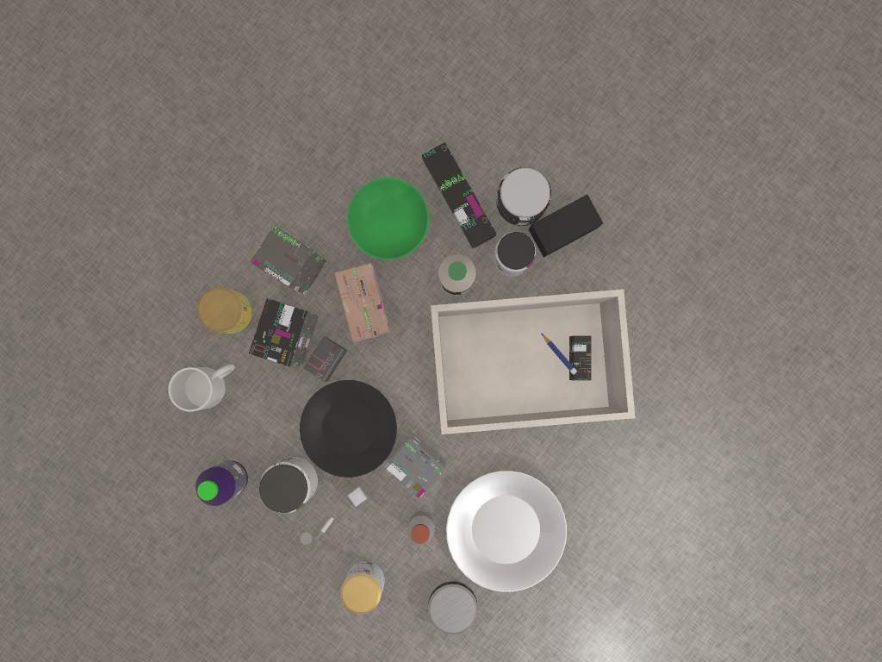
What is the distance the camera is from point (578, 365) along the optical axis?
76.54 inches

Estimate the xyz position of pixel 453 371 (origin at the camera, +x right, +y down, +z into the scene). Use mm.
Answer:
(22, 71, 2019)

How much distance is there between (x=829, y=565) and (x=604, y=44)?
0.983 metres

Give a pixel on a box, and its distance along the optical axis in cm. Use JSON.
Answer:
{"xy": [458, 195], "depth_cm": 198.8}

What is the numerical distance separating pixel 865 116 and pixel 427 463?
971 mm

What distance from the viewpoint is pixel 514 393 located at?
6.617ft

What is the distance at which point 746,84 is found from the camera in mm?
2031

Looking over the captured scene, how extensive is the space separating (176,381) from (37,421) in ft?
0.924

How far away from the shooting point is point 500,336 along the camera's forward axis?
2.020 metres

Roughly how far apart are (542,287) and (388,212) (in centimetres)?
29.7

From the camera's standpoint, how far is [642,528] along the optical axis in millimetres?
2012

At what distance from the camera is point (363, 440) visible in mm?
2015

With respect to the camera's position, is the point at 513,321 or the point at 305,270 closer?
the point at 305,270

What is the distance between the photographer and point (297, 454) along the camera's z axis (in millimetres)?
2020

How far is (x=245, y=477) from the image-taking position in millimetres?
1999

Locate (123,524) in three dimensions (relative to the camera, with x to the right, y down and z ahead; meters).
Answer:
(-0.550, 0.335, 2.018)
